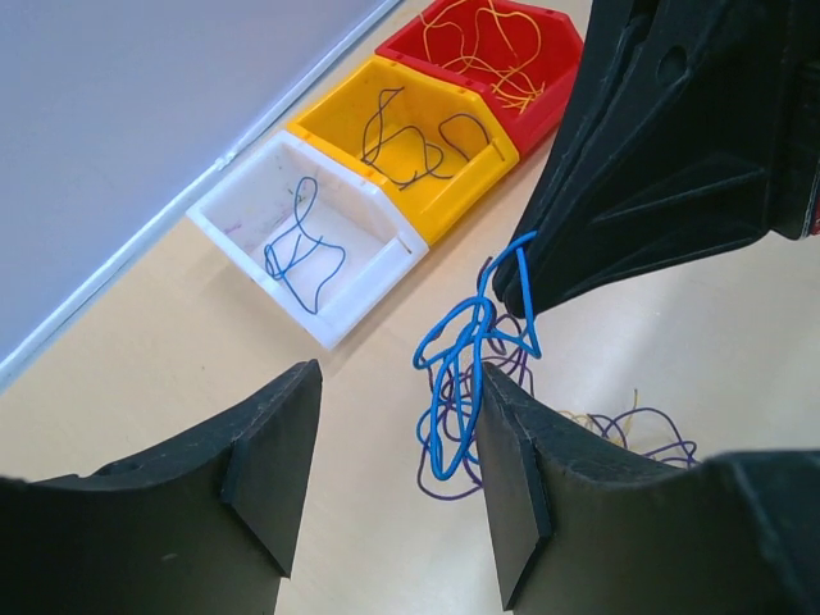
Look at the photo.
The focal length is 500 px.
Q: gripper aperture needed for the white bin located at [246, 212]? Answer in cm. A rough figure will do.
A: My estimate is 12 centimeters.
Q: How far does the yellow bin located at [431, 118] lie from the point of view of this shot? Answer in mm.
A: 483 millimeters.
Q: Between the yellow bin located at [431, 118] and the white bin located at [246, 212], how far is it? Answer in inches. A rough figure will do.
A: ~8 inches
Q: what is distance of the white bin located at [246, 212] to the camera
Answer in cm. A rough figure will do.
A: I'd estimate 47 centimeters.
